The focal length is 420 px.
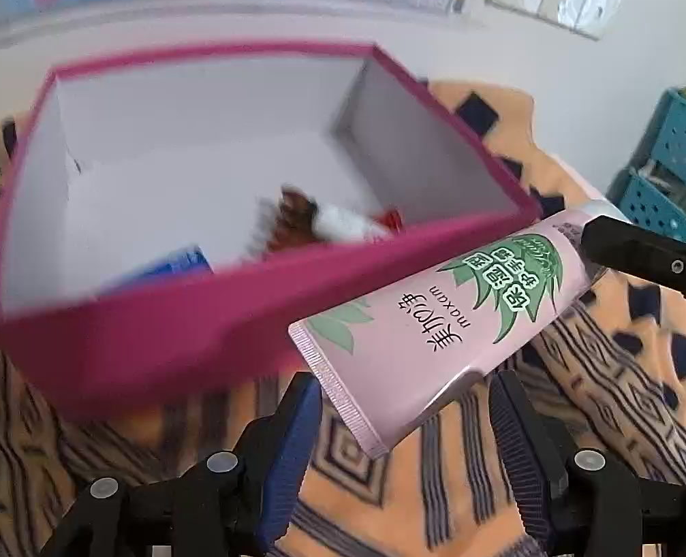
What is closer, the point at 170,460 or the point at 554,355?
the point at 170,460

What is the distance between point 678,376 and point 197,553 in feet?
1.254

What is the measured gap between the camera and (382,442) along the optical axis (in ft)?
0.361

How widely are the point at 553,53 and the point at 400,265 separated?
1.568 ft

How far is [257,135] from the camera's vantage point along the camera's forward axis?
1.224 feet

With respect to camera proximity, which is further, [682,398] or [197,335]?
[682,398]

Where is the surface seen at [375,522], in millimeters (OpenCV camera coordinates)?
(13, 125, 189)

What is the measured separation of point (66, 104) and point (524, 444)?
14.30 inches

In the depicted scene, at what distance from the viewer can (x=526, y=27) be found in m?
0.420

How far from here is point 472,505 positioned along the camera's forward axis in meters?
0.199

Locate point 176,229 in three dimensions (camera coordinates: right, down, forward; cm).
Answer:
(-12.6, -3.5, 29.7)

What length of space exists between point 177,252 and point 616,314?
1.203 ft

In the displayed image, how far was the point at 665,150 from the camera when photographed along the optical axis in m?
0.665

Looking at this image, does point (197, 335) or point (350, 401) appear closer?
point (350, 401)

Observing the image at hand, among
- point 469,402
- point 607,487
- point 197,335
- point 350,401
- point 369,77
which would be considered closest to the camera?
point 607,487

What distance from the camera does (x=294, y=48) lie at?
31.5 cm

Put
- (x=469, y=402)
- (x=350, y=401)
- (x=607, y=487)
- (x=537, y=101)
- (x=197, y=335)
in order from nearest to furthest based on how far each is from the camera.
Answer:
1. (x=607, y=487)
2. (x=350, y=401)
3. (x=197, y=335)
4. (x=469, y=402)
5. (x=537, y=101)

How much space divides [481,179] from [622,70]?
21.32 inches

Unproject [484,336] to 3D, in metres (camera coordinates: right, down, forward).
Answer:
(0.044, 0.018, 0.124)

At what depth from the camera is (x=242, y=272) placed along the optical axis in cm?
15.7

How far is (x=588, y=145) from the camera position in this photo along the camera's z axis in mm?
655

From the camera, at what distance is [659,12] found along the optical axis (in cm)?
44.3

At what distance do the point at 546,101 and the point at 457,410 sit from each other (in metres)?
0.507
